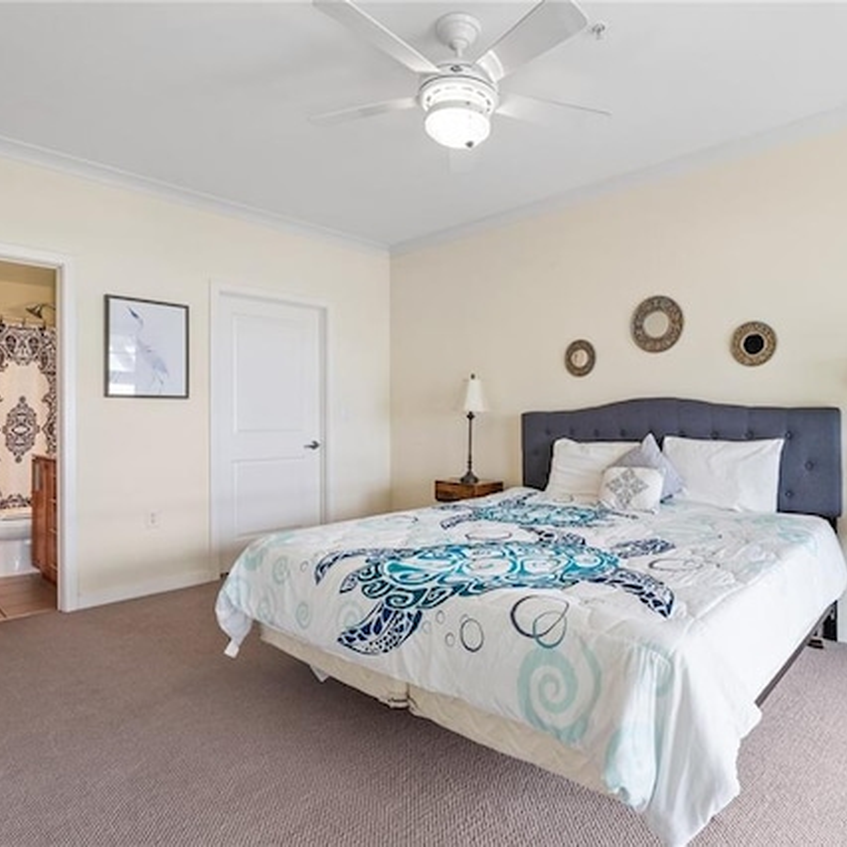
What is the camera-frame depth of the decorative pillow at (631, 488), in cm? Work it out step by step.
Opposite edges: (599, 490), (663, 490)
Physical size across the line of sight: about 33.2 cm
Apparent size = 663 - 599 = 64 px
Focal length: about 590 px
Distance = focal length * physical size / apparent size = 590 * 33.2 / 64 = 306.1 cm
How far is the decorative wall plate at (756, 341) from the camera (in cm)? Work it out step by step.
Opposite edges: (729, 343), (777, 343)
Physical size across the line of sight: about 26.6 cm
Apparent size = 777 - 729 = 48 px
Distance = focal length * physical size / apparent size = 590 * 26.6 / 48 = 327.0 cm
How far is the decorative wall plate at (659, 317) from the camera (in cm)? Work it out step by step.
Opposite edges: (657, 295), (657, 353)
Physical size across the line of sight: about 36.1 cm
Apparent size = 353 - 295 = 58 px
Distance = focal length * physical size / apparent size = 590 * 36.1 / 58 = 367.2 cm
